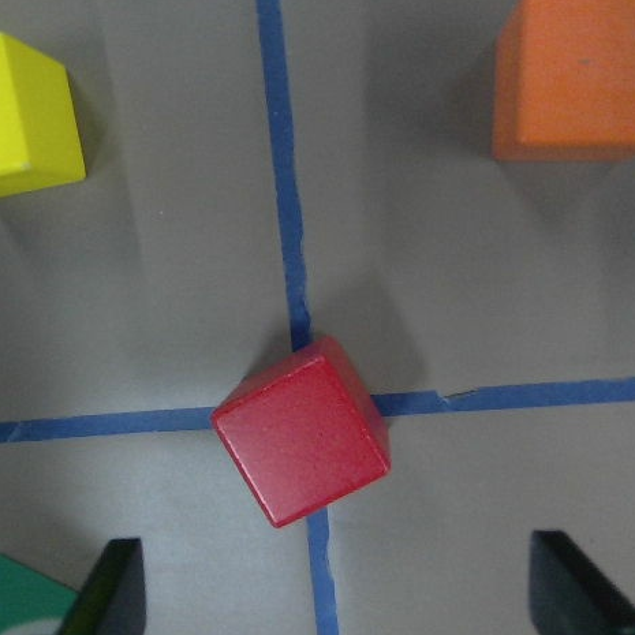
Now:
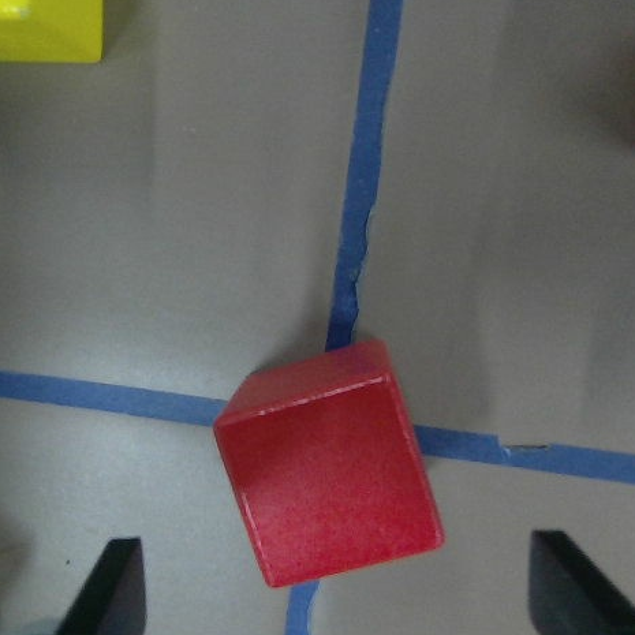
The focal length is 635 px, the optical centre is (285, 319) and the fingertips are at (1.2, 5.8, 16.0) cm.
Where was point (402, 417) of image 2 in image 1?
[339, 383]
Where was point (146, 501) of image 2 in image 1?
[185, 496]
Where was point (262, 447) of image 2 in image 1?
[248, 428]
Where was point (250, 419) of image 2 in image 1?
[235, 409]
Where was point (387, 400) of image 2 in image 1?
[325, 374]
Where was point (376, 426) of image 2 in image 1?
[322, 394]
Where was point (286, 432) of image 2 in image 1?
[261, 412]
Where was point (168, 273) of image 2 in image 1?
[165, 319]
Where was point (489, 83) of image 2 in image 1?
[364, 132]
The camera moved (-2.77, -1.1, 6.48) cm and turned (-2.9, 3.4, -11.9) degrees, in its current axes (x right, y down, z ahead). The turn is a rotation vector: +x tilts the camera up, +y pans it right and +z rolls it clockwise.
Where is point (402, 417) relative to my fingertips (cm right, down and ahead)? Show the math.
Match in image 1: (339, 383)
Lens distortion: small
Without the rotation = (339, 383) rotated by (2.9, -3.4, 11.9) degrees = (290, 357)
Parallax in x = 290 − 402 = -112 px
Pixels from centre = 290 − 285 = 5 px
Depth = (focal length × move right − pixels from centre × move ahead) / parallax = (635 × (-2.77) − 5 × 6.48) / (-112) = (-1758.95 − 32.4) / (-112) = -1791.35 / (-112) = 16.0 cm
Right of the camera = (x − centre x) × depth / focal length = (402 − 285) × 16.0 / 635 = 2.9 cm
Down from the camera = (y − centre y) × depth / focal length = (417 − 319) × 16.0 / 635 = 2.5 cm
Offset = (right, down, depth) − fingertips = (2.9, 2.5, 16.0) − (1.2, 5.8, 16.0) = (1.7, -3.3, 0.0) cm
Is that point where the fingertips would close? no
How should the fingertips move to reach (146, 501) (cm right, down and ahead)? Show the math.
Match in image 1: (185, 496)
Lens distortion: small
Without the rotation = (185, 496) rotated by (2.9, -3.4, 11.9) degrees = (116, 436)
Parallax in y = 436 − 501 = -65 px
Pixels from centre = 436 − 319 = 117 px
Depth = (focal length × move down − pixels from centre × move ahead) / parallax = (635 × (-1.1) − 117 × 6.48) / (-65) = (-698.5 − 758.16) / (-65) = -1456.66 / (-65) = 22.4 cm
Right of the camera = (x − centre x) × depth / focal length = (146 − 285) × 22.4 / 635 = -4.9 cm
Down from the camera = (y − centre y) × depth / focal length = (501 − 319) × 22.4 / 635 = 6.4 cm
Offset = (right, down, depth) − fingertips = (-4.9, 6.4, 22.4) − (1.2, 5.8, 16.0) = (-6.1, 0.6, 6.4) cm
Is that point where the fingertips would close? no
